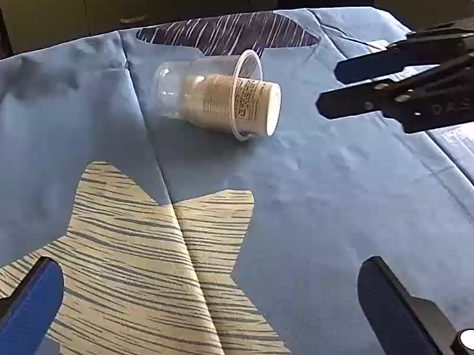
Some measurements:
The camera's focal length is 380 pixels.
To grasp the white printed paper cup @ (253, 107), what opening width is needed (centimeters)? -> approximately 6.7 centimeters
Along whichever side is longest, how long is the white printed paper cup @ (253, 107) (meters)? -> approximately 0.107 meters
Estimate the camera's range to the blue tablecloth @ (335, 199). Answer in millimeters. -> approximately 284 millimeters
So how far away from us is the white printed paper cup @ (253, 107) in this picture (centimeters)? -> approximately 29.4 centimeters
